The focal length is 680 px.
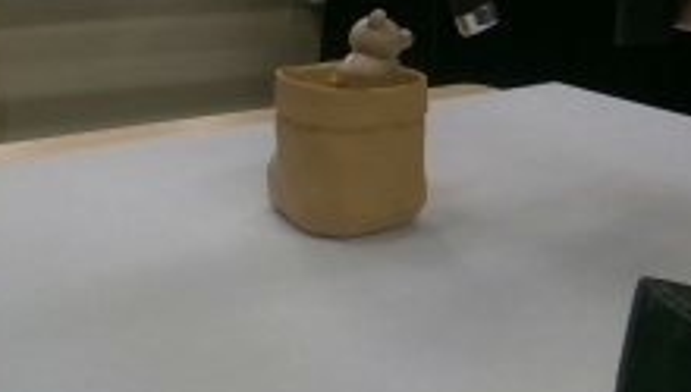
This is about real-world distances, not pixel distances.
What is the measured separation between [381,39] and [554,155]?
0.20 metres

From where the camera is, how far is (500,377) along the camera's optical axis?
26.5 centimetres

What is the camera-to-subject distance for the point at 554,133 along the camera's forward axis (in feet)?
1.91

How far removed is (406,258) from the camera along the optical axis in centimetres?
34.9

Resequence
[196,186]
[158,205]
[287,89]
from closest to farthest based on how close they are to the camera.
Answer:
[287,89] < [158,205] < [196,186]

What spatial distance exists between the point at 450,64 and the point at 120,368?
128.6cm

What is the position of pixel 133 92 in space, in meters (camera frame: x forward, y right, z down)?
(1.640, -0.520, -0.256)

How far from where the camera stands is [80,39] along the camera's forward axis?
1.51m

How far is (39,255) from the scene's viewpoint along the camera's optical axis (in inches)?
12.08

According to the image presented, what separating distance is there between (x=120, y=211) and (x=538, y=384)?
227 mm

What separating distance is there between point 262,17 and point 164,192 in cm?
148.7

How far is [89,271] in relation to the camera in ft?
0.98

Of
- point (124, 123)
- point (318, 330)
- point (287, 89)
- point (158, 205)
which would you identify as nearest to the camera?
point (318, 330)

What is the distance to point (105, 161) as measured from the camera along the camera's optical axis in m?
0.43

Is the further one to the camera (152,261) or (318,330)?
(152,261)

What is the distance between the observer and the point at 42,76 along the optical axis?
1.48 meters

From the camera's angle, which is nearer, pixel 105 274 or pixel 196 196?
pixel 105 274

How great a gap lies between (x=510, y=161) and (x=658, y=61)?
768 millimetres

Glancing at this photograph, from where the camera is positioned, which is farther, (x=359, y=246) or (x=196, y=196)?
(x=196, y=196)

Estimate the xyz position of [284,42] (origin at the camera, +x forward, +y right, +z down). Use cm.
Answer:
(187.2, -17.1, -40.9)

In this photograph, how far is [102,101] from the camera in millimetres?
1593

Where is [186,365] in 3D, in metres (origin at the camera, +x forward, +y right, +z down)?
(0.245, -0.059, 0.063)

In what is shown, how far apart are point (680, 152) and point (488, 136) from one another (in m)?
0.14
